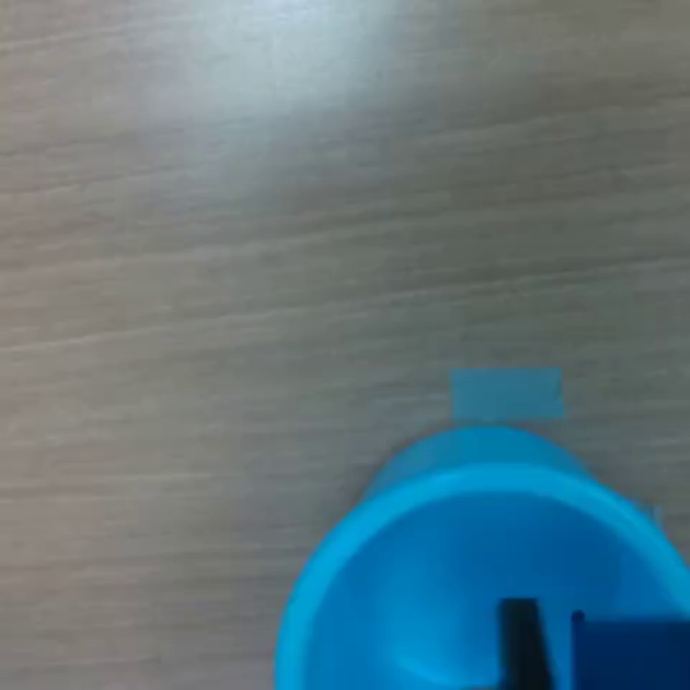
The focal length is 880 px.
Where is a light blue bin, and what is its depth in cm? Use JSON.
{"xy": [480, 516], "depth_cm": 26.3}
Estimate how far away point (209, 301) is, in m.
0.259
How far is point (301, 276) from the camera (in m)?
0.259
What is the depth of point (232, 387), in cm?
26.4
